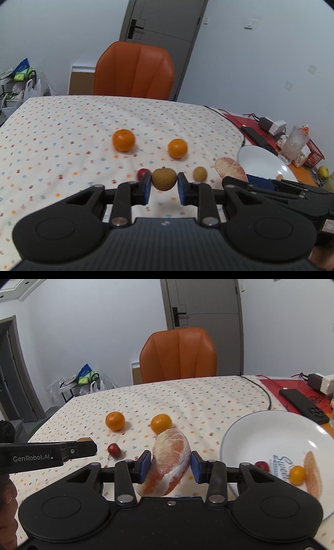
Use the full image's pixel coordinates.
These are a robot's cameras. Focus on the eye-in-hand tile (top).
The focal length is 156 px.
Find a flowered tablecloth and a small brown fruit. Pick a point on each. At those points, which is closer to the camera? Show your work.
Flowered tablecloth: at (62, 125), depth ≈ 29.6 cm
Small brown fruit: at (164, 178), depth ≈ 14.6 cm
Depths: 14.6 < 29.6
Answer: small brown fruit
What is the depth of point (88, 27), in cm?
120.5
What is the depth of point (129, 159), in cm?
27.1
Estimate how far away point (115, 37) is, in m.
1.394
